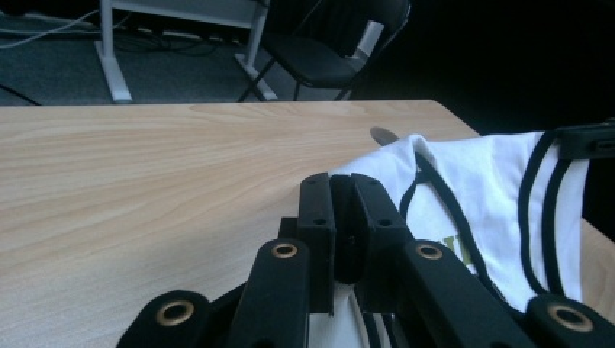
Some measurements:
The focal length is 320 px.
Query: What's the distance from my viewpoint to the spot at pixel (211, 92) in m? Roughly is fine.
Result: About 1.6 m.
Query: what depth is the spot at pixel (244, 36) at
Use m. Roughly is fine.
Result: About 2.1 m.
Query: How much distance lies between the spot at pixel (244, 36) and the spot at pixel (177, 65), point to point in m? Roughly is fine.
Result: About 0.6 m.
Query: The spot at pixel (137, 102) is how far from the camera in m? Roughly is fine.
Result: About 1.4 m.
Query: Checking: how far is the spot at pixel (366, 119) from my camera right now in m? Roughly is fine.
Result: About 0.4 m.
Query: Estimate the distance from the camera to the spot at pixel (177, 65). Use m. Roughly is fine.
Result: About 1.7 m.
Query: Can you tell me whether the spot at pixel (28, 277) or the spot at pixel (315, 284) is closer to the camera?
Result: The spot at pixel (315, 284).
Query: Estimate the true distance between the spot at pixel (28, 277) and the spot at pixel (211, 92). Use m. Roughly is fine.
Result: About 1.6 m.
